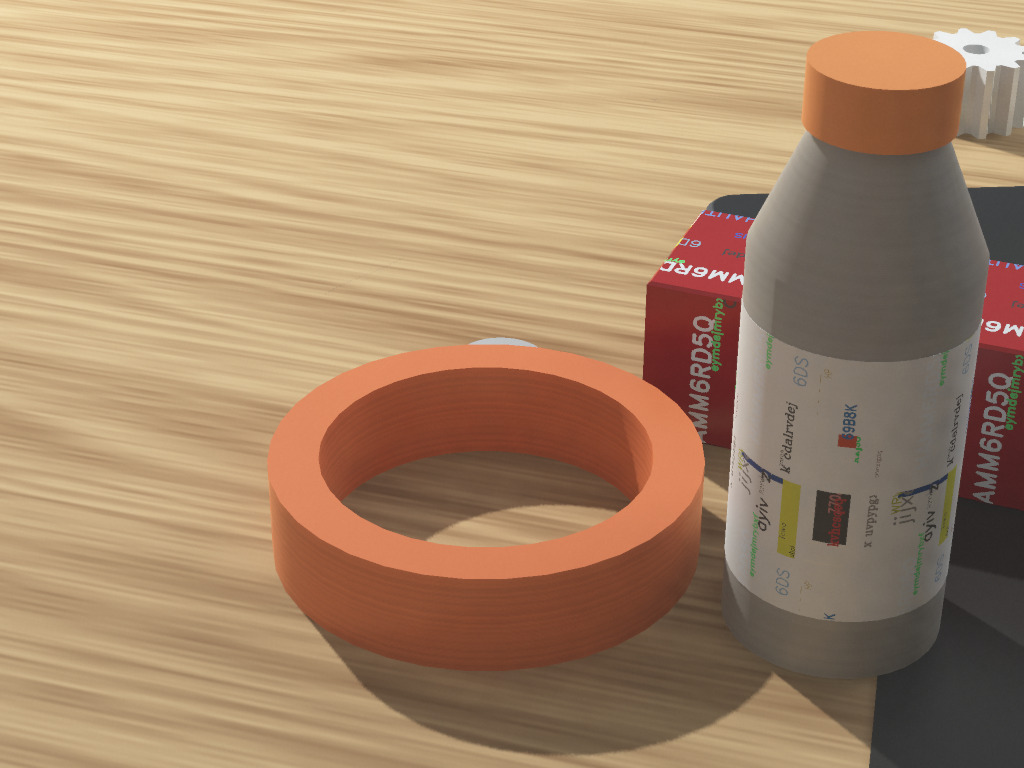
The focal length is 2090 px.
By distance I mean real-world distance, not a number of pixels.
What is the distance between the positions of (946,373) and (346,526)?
13.1 cm

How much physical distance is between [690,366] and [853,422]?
0.105m

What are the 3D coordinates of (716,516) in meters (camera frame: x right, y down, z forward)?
(0.048, 0.031, 0.495)

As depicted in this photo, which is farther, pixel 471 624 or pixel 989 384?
pixel 989 384

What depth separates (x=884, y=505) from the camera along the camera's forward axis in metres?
0.420

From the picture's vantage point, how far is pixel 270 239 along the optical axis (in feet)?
2.034

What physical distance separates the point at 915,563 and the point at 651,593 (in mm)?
58

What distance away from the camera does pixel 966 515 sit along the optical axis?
49.5cm

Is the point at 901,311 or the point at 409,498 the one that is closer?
the point at 901,311

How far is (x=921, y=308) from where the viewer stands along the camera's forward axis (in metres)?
0.398

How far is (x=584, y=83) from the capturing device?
0.725m

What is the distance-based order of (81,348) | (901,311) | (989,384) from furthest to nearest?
(81,348) → (989,384) → (901,311)

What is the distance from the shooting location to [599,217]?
2.080ft

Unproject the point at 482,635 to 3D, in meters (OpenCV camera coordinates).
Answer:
(-0.006, 0.053, 0.440)

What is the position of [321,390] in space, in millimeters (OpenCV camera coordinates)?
(-45, 2, 498)

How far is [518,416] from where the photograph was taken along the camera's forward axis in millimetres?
514

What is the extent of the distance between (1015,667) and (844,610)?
4.3cm

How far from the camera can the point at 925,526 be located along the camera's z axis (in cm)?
42.7

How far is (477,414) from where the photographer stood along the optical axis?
1.687ft

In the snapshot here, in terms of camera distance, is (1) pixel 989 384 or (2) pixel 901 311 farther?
(1) pixel 989 384

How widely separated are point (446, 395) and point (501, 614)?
0.087 meters

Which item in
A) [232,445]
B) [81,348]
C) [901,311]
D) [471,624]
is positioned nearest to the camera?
[901,311]

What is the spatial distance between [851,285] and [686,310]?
11.0 cm
